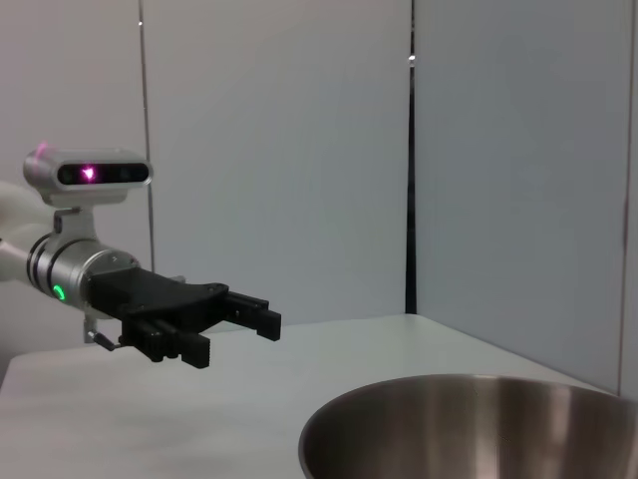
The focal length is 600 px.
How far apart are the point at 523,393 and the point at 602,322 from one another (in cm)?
27.1

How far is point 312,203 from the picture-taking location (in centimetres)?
88.1

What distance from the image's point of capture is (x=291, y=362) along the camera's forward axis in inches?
29.03

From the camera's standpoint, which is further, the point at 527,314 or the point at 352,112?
the point at 352,112

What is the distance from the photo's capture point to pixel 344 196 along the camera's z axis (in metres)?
0.897

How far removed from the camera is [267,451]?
0.518 m

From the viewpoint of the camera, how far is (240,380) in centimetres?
67.8

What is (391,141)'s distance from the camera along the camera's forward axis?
0.912 m

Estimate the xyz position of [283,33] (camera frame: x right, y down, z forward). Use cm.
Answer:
(-5.8, -28.6, 83.7)

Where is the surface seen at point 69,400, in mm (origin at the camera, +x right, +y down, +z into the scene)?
(-264, 165, 628)

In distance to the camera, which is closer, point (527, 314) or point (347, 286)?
point (527, 314)

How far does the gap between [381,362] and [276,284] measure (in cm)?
21.5

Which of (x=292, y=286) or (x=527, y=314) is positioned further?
(x=292, y=286)

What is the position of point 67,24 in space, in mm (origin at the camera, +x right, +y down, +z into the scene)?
(-317, -265, 747)

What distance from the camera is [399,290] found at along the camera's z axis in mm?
945

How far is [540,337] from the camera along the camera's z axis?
71.9 centimetres

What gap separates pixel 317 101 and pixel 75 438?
21.19 inches

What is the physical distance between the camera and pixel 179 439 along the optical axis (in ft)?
1.777

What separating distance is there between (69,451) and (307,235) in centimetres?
45.3

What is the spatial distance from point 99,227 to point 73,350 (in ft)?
0.535

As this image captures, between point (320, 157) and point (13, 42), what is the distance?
1.352ft
